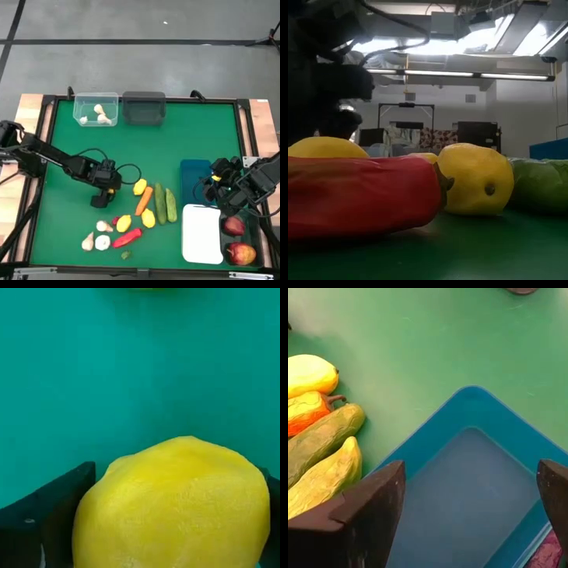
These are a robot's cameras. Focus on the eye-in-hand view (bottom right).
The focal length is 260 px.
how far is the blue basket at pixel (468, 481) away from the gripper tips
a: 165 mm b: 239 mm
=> a: 165 mm
